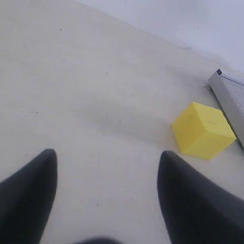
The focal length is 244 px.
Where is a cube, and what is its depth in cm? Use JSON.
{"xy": [203, 130], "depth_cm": 35.3}
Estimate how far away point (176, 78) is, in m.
0.56
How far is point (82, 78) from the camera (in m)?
0.41
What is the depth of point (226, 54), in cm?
72.6
